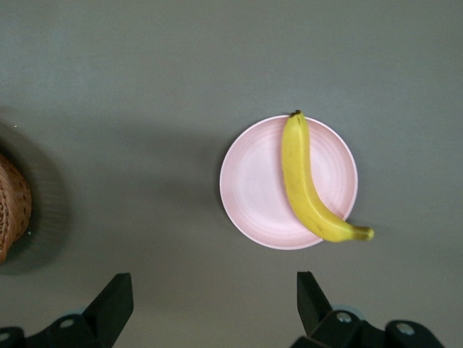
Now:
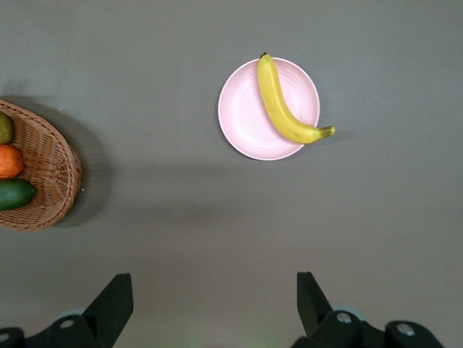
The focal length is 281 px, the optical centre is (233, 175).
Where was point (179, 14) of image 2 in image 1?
[191, 33]
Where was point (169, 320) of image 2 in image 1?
out of view
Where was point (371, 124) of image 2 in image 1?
[417, 223]
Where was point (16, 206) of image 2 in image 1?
out of view
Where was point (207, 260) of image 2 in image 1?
out of view
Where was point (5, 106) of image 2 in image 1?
out of view
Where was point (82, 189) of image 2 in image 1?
[28, 232]
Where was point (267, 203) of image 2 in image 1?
[262, 295]
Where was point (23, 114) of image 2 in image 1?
out of view
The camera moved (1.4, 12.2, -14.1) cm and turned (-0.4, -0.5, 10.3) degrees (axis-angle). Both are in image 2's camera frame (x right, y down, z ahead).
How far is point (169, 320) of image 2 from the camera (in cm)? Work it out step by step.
Match in image 1: out of view, so can't triangulate
Depth by eye ≈ 65.7 cm
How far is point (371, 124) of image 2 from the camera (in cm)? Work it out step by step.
Match in image 1: (417, 223)
Lens distortion: small
Without the rotation = (417, 223) rotated by (0.4, 0.5, -10.3) degrees = (426, 187)
Disparity in y = 187 - 124 = 63 px
Pixels from centre = 187 - 175 = 12 px
Depth = (focal length × move down - pixels from centre × move ahead) / disparity = (281 × 12.2 - 12 × (-14.1)) / 63 = (3428.2 - (-169.2)) / 63 = 3597.4 / 63 = 57.1 cm
